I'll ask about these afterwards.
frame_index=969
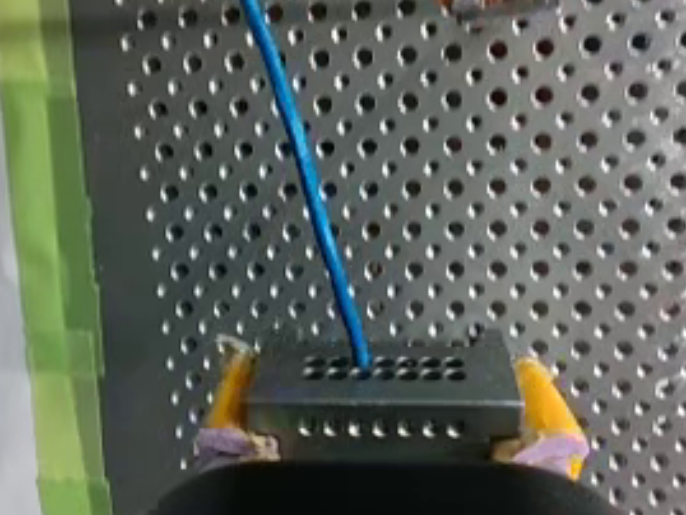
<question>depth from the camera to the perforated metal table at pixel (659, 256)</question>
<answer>351 mm</answer>
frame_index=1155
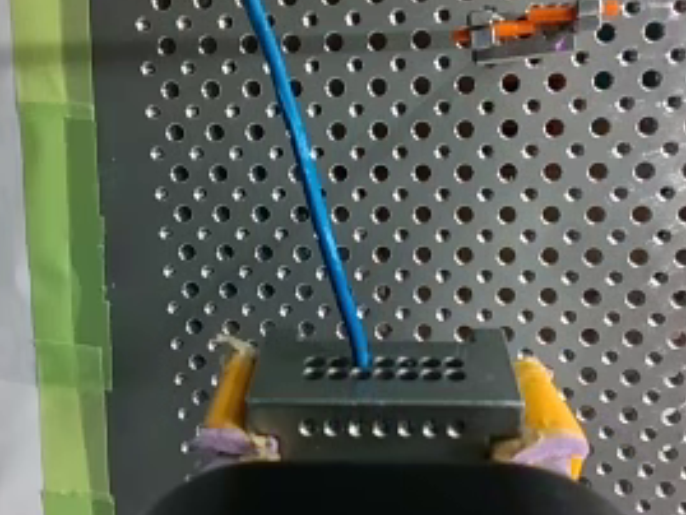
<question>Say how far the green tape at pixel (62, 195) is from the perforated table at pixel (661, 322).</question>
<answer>302 mm</answer>
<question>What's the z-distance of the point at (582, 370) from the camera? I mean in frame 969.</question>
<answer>373 mm</answer>
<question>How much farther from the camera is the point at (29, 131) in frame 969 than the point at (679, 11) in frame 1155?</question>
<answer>61 mm</answer>
